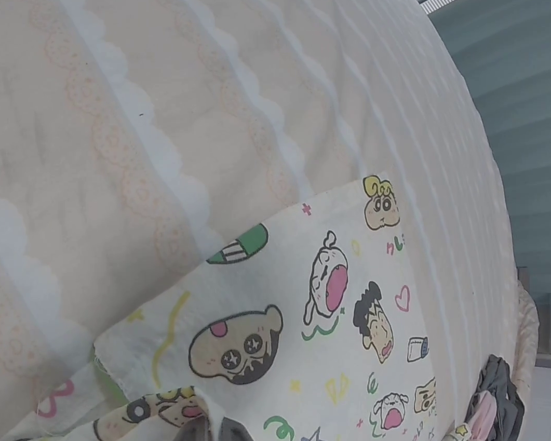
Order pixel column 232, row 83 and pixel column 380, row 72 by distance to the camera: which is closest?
Pixel column 232, row 83
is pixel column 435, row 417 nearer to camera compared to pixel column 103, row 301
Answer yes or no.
No
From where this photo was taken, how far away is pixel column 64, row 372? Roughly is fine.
7 centimetres
